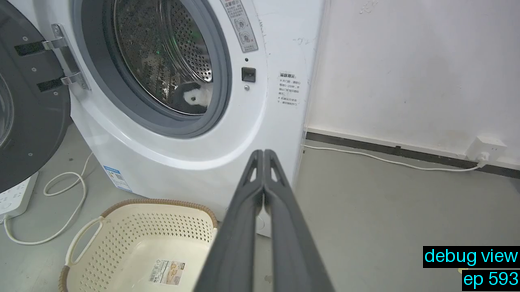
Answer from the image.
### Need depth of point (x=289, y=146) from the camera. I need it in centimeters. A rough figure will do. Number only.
34

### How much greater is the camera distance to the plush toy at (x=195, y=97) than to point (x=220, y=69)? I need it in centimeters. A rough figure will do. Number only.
25

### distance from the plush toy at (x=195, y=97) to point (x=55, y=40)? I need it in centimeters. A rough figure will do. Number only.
31

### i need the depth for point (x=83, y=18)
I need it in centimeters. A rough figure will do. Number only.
36

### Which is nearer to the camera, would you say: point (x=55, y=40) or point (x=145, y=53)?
point (x=55, y=40)

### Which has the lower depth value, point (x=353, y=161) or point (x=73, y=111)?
point (x=73, y=111)

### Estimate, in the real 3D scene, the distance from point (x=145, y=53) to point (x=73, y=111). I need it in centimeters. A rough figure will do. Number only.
24

